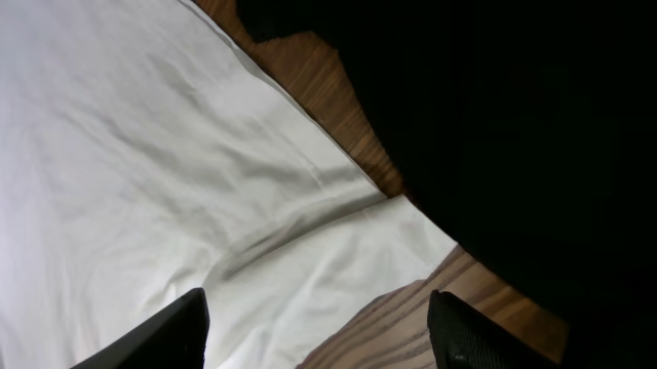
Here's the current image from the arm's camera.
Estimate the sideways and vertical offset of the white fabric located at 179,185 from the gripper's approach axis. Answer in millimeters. Left 116 mm / down 38 mm
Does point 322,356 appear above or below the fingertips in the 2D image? Below
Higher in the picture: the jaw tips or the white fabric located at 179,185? The white fabric located at 179,185
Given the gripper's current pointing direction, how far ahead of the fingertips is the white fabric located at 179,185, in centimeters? 16.3 cm
